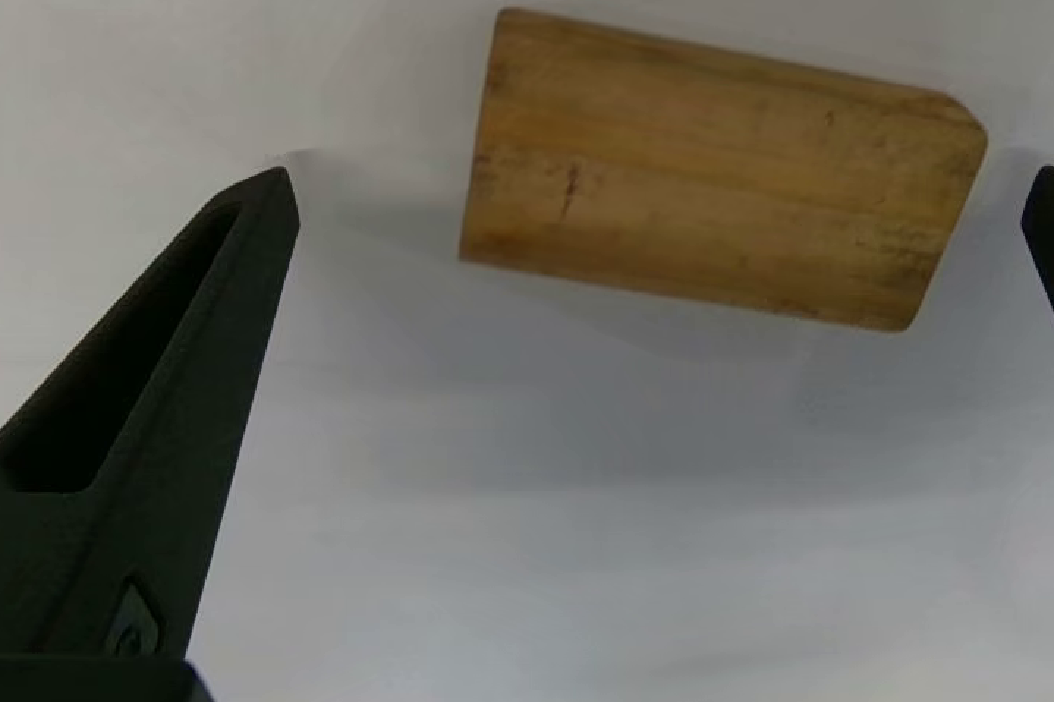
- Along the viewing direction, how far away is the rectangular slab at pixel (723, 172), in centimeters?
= 12.4
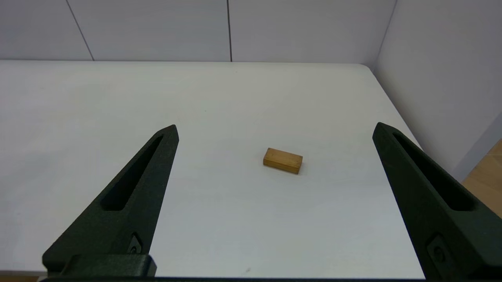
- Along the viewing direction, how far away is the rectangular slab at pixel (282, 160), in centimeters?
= 37.1
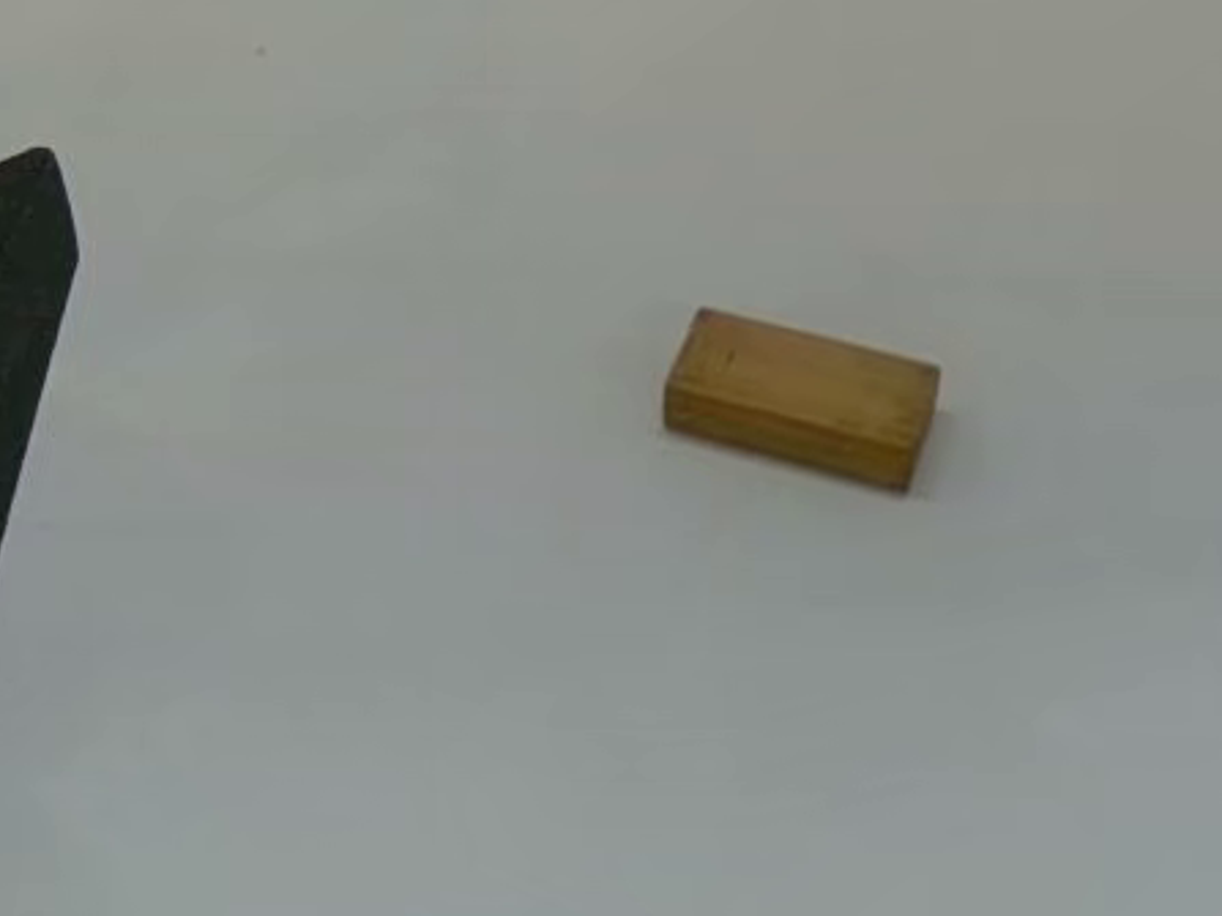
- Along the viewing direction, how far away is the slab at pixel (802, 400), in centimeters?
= 37.1
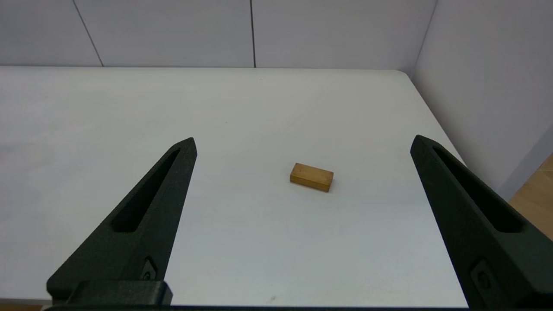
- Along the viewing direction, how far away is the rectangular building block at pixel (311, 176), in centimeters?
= 37.1
